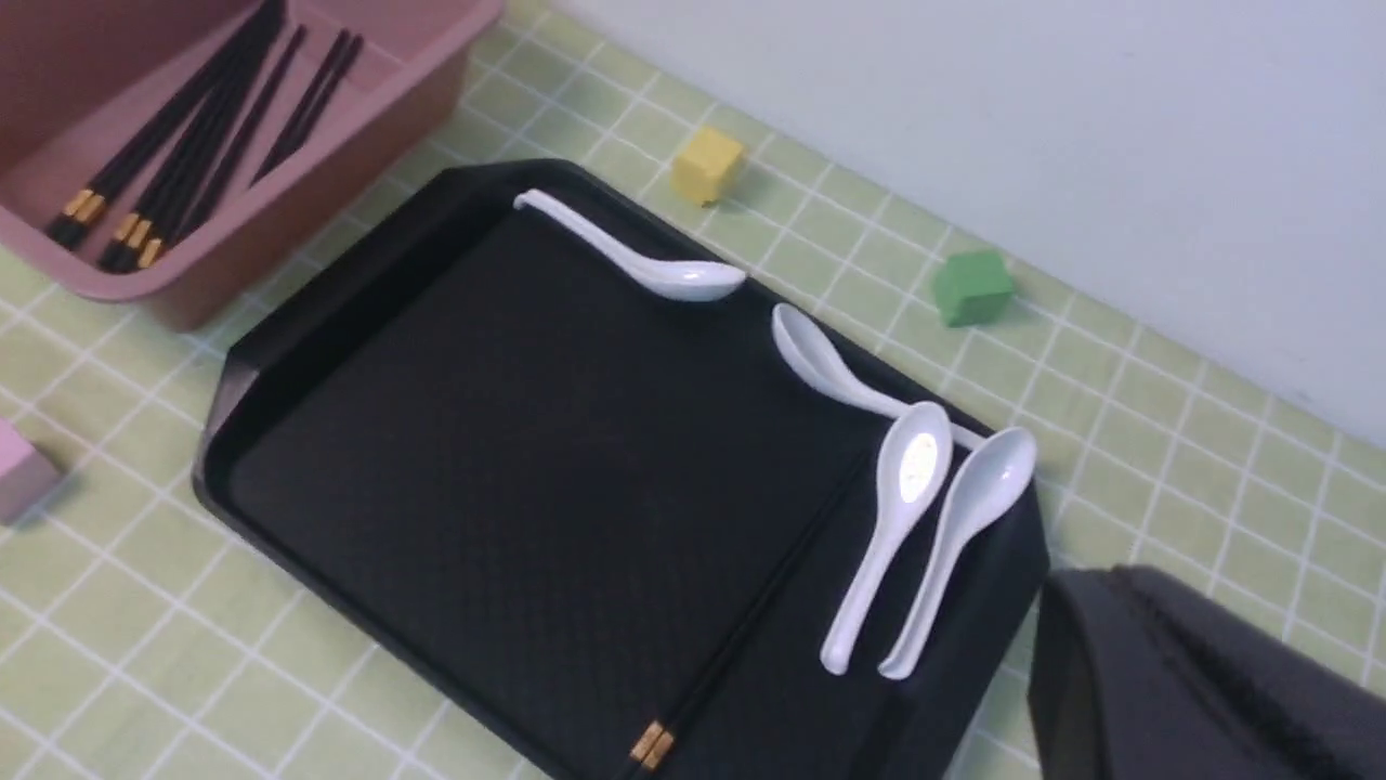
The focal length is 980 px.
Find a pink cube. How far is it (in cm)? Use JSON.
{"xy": [26, 469], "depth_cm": 48.9}
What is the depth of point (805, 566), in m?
0.526
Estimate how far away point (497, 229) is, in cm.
60.8
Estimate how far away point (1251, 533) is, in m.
0.567
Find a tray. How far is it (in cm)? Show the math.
Location: (526, 453)
Edges: (471, 712), (768, 322)
Apparent span = √((768 - 471)² + (712 - 322)²) = 490 px
Physical span ≈ 27.6 cm
Depth = focal length · physical span / apparent span = 980 · 27.6 / 490 = 55.2 cm
